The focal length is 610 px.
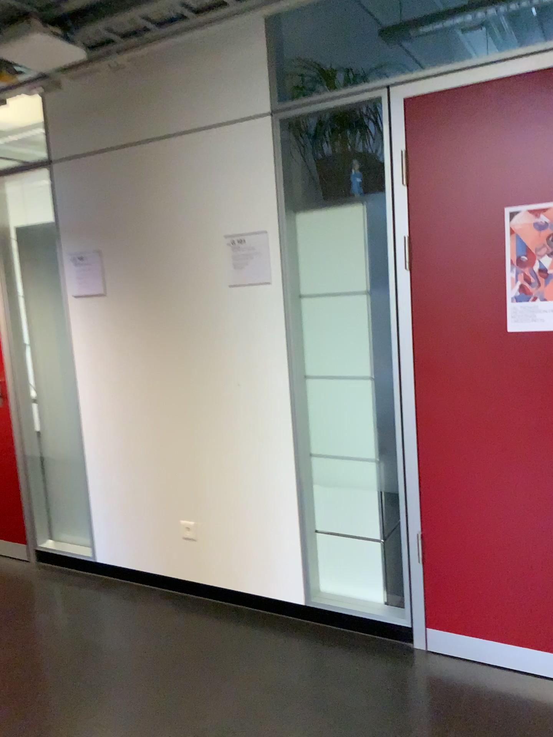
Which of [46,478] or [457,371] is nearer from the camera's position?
[457,371]

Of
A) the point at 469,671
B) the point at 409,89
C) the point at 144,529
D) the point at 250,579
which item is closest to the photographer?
the point at 409,89

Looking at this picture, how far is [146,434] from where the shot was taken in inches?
118

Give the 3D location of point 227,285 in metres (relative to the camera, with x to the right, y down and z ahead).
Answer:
(-0.21, -0.32, 2.64)

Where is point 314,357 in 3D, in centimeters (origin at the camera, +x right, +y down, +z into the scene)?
(17, -1, 263)

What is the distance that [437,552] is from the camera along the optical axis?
7.75 feet

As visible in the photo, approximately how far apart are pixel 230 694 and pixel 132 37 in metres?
2.33

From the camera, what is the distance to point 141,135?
2.76 m

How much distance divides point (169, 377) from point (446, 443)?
50.9 inches

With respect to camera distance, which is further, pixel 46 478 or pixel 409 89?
pixel 46 478

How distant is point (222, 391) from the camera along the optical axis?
108 inches

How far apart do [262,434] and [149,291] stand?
0.85 metres

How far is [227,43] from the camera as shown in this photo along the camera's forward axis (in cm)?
248

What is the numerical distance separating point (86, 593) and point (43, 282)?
1.66 meters

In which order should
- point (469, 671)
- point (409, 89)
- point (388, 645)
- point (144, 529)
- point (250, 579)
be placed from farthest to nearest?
point (144, 529) > point (250, 579) > point (388, 645) > point (469, 671) > point (409, 89)

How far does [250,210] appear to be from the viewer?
2.54 meters

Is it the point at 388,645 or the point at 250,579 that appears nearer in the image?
the point at 388,645

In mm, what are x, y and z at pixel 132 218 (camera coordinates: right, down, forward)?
(-661, -656, 2844)

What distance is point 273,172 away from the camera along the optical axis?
8.08 ft

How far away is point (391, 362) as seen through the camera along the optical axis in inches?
91.7

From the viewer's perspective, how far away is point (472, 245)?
214 centimetres

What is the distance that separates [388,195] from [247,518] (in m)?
1.52

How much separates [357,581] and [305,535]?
296 millimetres
